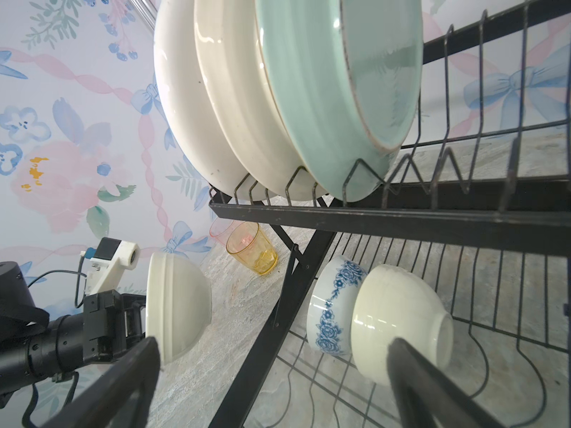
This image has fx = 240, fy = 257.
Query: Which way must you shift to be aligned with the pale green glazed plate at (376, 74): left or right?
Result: Right.
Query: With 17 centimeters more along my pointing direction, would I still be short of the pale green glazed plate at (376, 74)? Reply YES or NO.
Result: NO.
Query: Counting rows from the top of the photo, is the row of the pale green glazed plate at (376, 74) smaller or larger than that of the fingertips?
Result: Smaller.
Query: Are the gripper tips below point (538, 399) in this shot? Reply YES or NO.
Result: NO.
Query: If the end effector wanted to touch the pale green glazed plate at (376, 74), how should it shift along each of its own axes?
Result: 6.9 centimeters right, 9.4 centimeters up, 11.4 centimeters forward.
